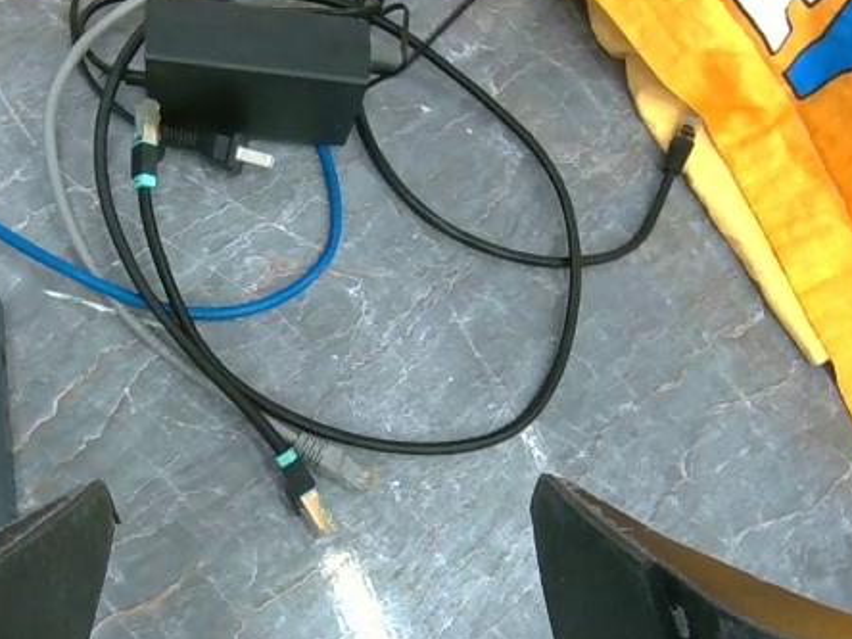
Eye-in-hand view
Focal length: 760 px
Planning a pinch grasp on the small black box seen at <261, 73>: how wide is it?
0.063 m
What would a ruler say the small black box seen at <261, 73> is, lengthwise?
0.102 m
